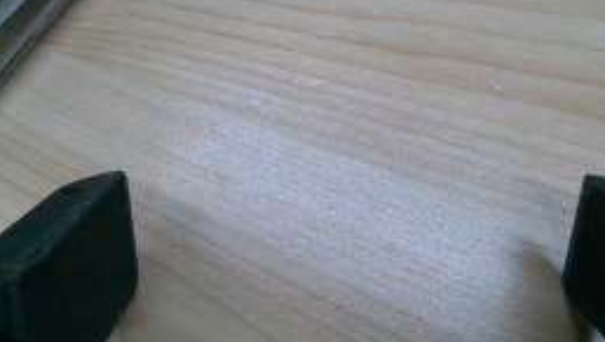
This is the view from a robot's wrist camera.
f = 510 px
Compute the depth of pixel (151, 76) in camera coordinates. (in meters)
0.123 meters

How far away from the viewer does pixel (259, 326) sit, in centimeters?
9.6 centimeters

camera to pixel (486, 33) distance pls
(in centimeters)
12.9 centimeters

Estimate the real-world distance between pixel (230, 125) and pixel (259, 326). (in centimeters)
4.5 centimeters

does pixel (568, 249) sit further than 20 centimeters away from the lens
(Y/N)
N

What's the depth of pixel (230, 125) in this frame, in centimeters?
11.6 centimeters

